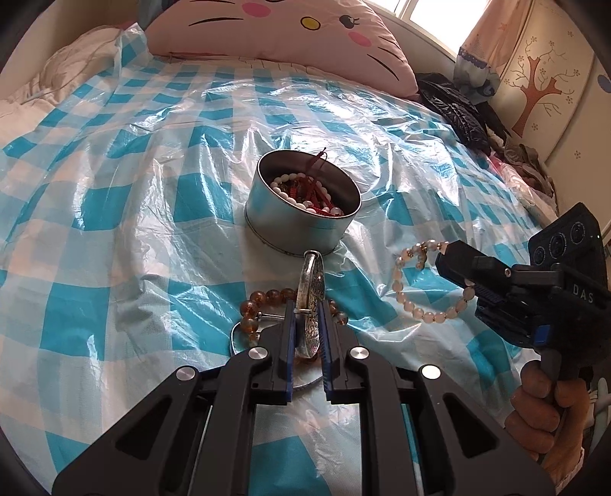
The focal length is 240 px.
Could you estimate how far the spot at pixel (x=322, y=148) is from the camera, in centimetres?
31.7 cm.

Could you check which is nearer to the camera, the spot at pixel (x=337, y=121) or the spot at pixel (x=326, y=78)?
The spot at pixel (x=337, y=121).

How far is it from the spot at pixel (x=337, y=121) over to the spot at pixel (x=432, y=85), in centimetres?
80.7 cm.

State how much farther from the camera the spot at pixel (x=492, y=164) is than the spot at pixel (x=487, y=249). Answer in centimetres.
40.4 cm.

Is the spot at pixel (x=405, y=168) nearer than 10 cm to the camera or not? Answer yes or no.
No.

depth of the spot at pixel (x=432, y=85)
Answer in centimetres.
77.0 cm.

Find the real distance, not the image one, between the spot at pixel (x=322, y=148) and the spot at pixel (x=326, y=78). Answer in centimetres.
52.4 cm.

